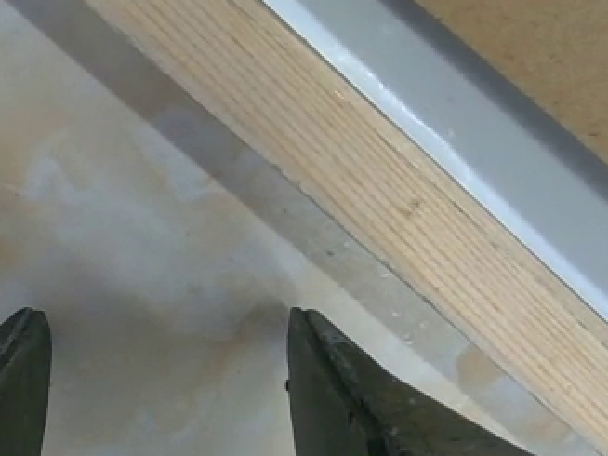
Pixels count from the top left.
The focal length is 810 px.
Using depth, how far is the point at <170, 231> from the point at <402, 110> in metres? A rough figure will do.
0.05
Using depth, how far is the point at <415, 455> from the point at <592, 348> in metres? A rough figure will do.
0.08
Using depth, how far is the point at <599, 248> from the point at <194, 28> in metres? A rough figure will do.
0.08
Would the point at <599, 248> be more than 0.075 m from the camera in this shot? (yes/no)
Yes
